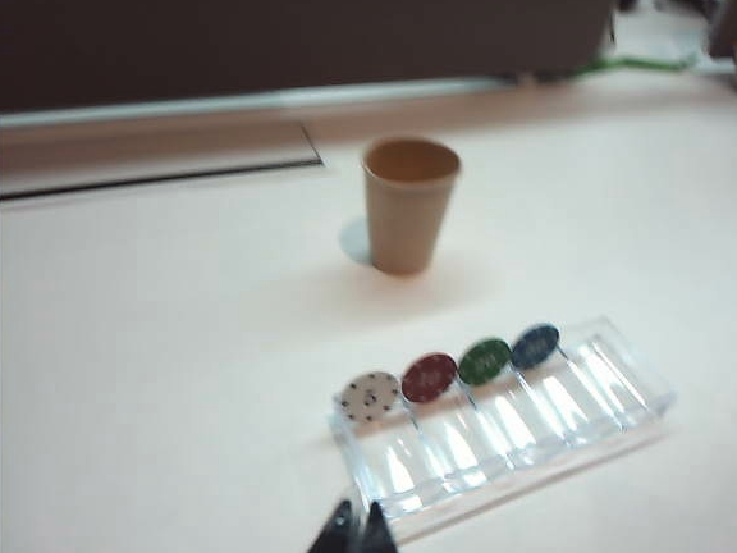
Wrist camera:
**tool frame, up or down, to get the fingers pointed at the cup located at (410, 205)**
down

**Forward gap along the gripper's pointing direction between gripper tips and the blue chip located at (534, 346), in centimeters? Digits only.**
26

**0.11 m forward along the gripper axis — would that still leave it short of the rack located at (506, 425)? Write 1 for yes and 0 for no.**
1

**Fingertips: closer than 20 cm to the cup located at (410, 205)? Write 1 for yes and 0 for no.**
0

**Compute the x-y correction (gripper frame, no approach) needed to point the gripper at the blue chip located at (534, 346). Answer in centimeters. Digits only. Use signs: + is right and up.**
(+9, -14)

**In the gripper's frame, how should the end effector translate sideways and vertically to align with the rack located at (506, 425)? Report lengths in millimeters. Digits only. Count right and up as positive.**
(+65, -172)

